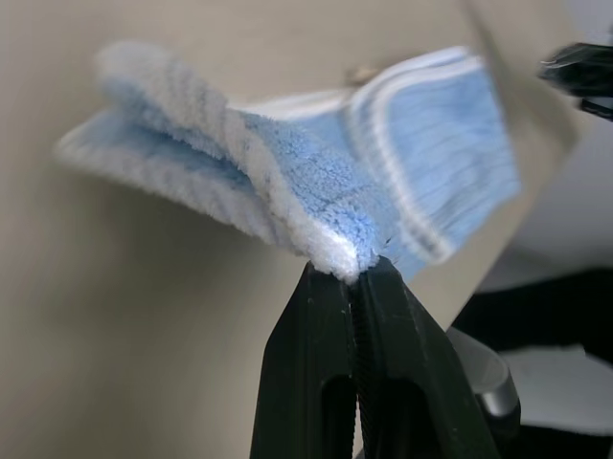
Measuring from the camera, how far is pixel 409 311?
69mm

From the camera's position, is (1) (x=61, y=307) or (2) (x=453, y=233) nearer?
(1) (x=61, y=307)

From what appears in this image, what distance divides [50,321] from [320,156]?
0.378 feet

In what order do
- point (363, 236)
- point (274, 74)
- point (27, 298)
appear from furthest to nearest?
point (274, 74) → point (27, 298) → point (363, 236)

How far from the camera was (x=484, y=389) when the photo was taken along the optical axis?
1.349 ft

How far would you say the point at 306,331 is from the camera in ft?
0.216

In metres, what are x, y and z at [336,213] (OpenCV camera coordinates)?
(0.006, -0.004, 0.081)

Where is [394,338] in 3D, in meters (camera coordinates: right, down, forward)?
(0.015, 0.018, 0.064)

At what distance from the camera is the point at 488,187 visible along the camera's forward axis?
0.264 meters

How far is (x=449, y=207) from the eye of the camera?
23.7 centimetres

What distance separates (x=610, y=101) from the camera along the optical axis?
250mm

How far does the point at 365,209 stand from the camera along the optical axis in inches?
3.35

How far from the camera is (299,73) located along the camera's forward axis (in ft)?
0.737

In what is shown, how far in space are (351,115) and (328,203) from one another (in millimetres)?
153

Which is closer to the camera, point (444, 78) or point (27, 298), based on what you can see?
point (27, 298)

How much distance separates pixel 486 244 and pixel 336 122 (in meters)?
0.137

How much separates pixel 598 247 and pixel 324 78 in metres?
0.910

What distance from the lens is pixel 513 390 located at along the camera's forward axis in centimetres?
43.4

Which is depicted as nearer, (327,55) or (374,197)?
(374,197)

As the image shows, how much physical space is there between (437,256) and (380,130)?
0.083 meters

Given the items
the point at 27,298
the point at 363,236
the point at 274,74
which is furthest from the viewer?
the point at 274,74

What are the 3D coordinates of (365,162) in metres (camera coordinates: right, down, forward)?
(0.033, -0.039, 0.215)

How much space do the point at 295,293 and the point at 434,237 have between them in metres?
0.169
